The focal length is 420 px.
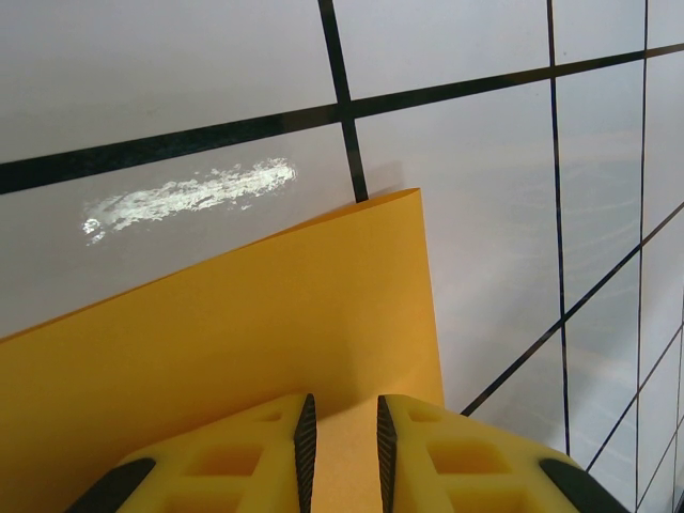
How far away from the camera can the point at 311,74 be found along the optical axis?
8.6 cm

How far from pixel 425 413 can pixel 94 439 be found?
57mm

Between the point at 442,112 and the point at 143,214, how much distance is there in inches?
3.22

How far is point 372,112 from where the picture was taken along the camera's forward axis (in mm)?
98

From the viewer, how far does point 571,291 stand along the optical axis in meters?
0.182

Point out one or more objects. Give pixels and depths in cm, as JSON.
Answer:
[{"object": "paper", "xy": [267, 342], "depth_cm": 8.5}]

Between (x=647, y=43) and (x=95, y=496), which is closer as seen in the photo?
(x=95, y=496)

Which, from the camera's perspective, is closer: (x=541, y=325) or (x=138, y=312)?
(x=138, y=312)

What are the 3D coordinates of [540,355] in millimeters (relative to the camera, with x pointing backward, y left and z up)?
(-170, -81, -39)

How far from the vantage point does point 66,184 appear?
0.062 meters

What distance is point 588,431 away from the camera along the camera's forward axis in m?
0.217

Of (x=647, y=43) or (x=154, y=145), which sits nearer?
(x=154, y=145)

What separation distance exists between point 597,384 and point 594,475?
56mm

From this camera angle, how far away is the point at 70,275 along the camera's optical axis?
2.50 inches

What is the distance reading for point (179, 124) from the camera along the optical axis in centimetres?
7.1

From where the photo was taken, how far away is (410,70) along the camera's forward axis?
4.11 inches

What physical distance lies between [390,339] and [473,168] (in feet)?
0.190

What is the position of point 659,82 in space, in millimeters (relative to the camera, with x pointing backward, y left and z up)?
(-225, -172, 95)
